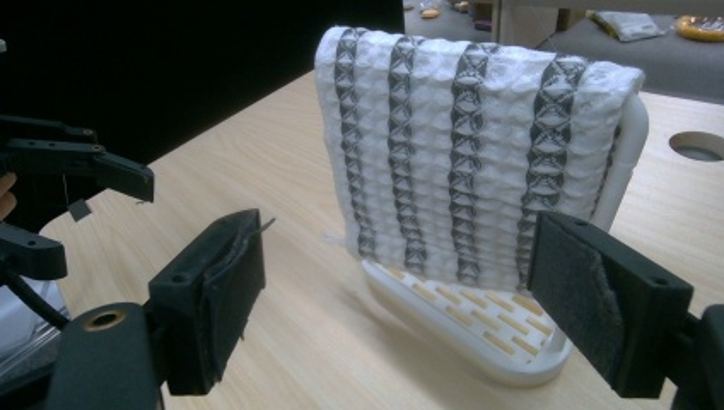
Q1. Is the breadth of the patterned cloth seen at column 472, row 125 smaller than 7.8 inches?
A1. yes

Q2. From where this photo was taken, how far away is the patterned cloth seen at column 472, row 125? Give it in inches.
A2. 5.9 inches

